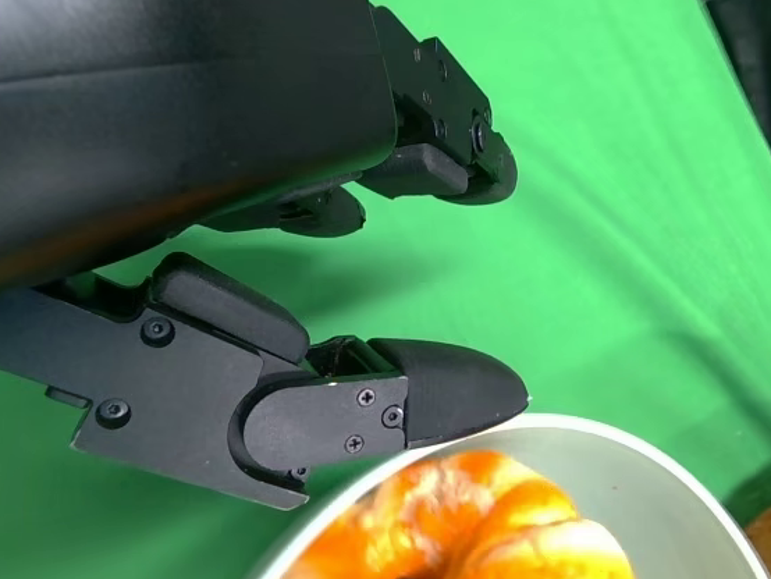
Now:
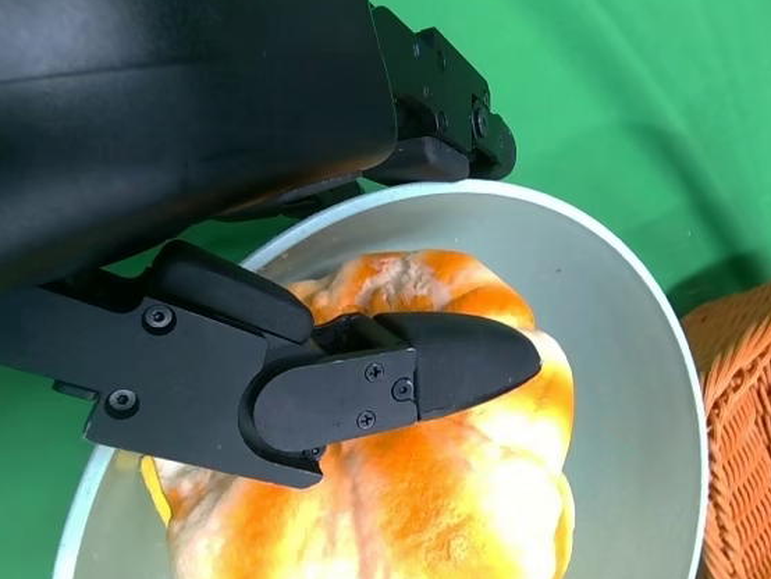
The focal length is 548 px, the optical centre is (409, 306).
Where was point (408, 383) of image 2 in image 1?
moved
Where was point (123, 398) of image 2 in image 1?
on the gripper
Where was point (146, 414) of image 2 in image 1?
on the gripper
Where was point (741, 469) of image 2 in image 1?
out of view
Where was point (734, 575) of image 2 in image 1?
out of view
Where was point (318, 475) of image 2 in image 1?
on the gripper
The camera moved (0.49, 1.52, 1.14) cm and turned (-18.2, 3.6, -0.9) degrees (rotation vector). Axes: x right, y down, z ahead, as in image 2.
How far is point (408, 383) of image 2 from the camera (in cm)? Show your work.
In image 1: it moved, so can't triangulate
Depth by eye ≈ 12.0 cm
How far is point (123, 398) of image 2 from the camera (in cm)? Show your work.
In image 1: it moves with the camera, so can't triangulate
Depth by eye ≈ 9.6 cm
